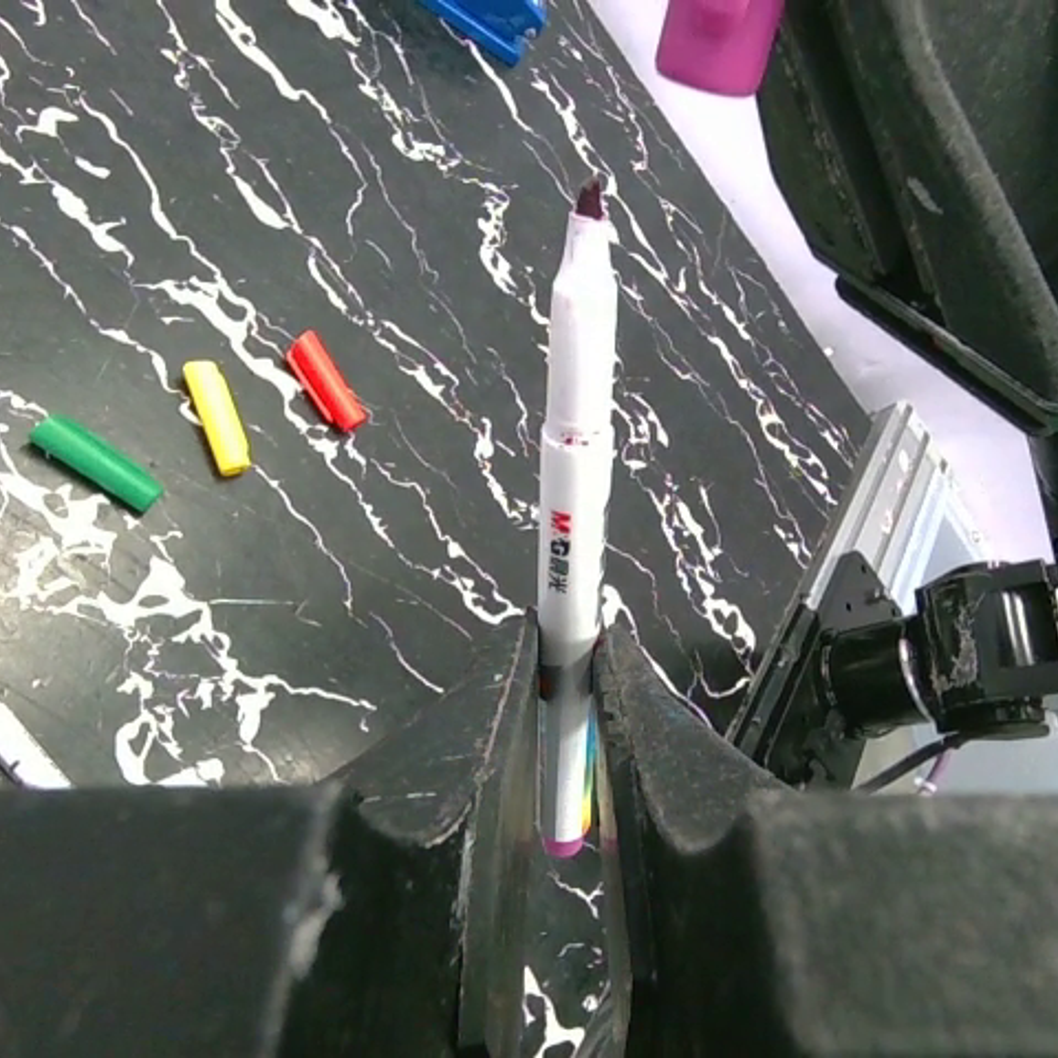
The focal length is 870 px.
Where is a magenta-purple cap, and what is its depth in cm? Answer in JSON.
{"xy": [715, 42], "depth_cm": 8.1}
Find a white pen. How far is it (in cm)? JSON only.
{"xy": [578, 430], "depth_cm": 12.7}
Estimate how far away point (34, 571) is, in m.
0.27
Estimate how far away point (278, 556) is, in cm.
32.2
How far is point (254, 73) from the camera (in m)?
0.38
